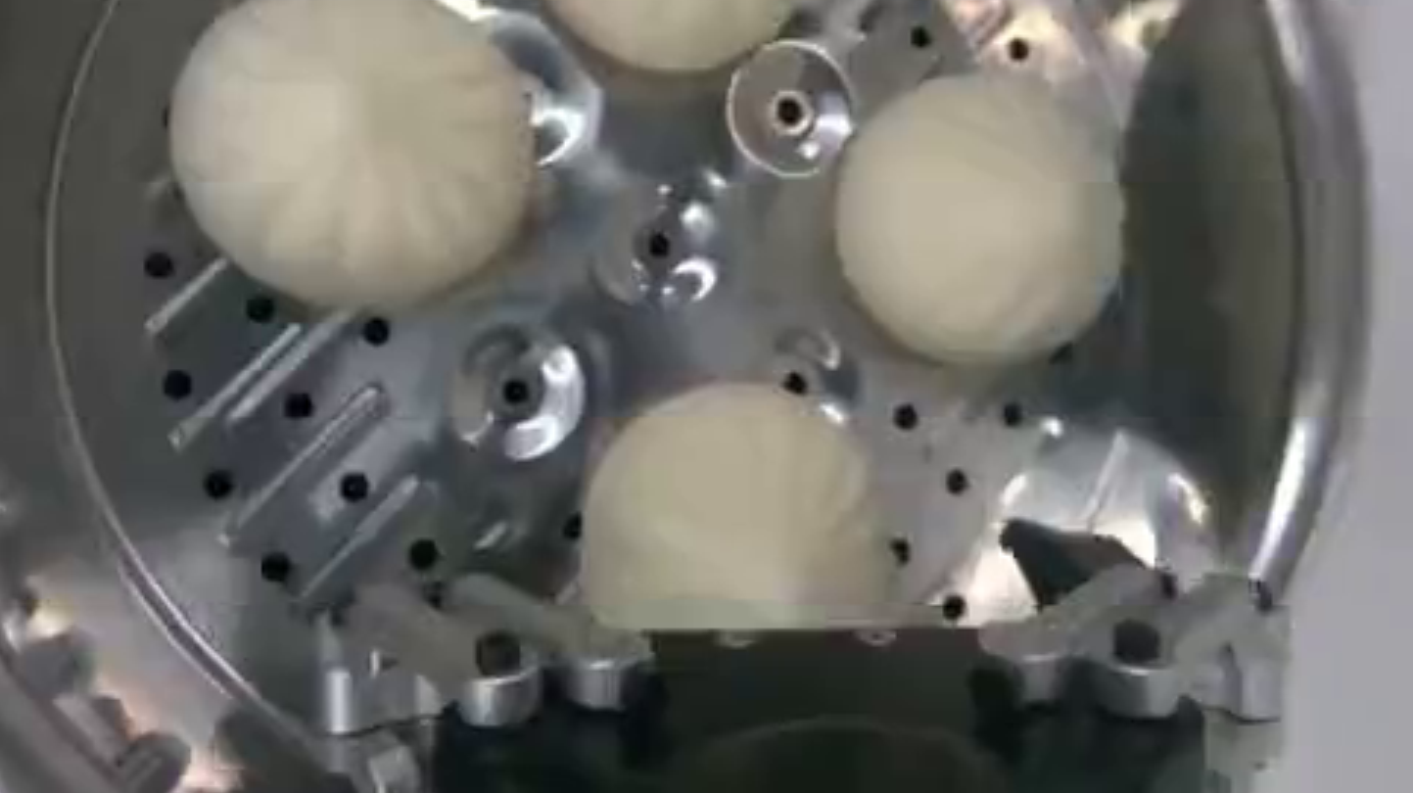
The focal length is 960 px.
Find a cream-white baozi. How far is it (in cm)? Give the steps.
Position in the image: (351, 101)
Edges: (171, 140), (530, 140)
Size in the image = 530 - 171 = 359 px
Physical size ≈ 7.1 cm
Distance = focal length × physical size / size in the image = 960 × 7.1 / 359 = 19.0 cm
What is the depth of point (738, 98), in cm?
25.3
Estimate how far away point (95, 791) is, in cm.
14.9
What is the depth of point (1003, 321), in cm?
22.7
